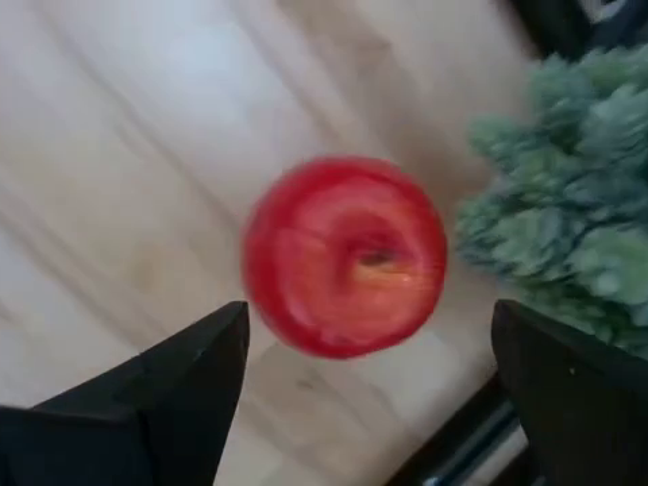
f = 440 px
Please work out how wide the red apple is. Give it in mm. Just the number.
75
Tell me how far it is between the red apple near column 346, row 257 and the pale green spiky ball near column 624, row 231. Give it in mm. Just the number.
83
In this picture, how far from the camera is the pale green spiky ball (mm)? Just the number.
122
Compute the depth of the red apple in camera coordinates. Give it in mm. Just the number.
153
